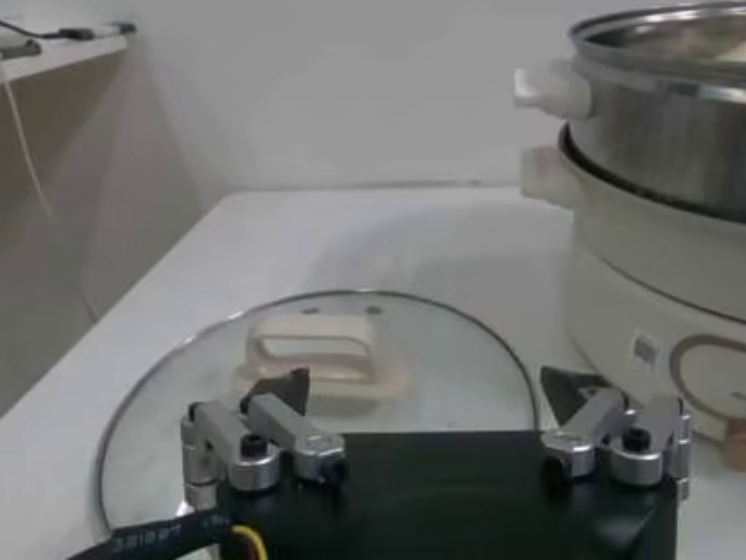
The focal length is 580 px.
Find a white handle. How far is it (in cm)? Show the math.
Position in the image: (550, 88)
Endpoints: (515, 90), (590, 90)
Size in pixels = 590 - 515 = 75 px
Actual size ≈ 4.4 cm
Depth = focal length × actual size / size in pixels = 580 × 4.4 / 75 = 34.0 cm
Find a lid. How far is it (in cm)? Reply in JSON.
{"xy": [423, 371], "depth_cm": 41.7}
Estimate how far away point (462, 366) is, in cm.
41.8
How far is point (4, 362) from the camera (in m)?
0.976
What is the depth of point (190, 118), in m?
0.743
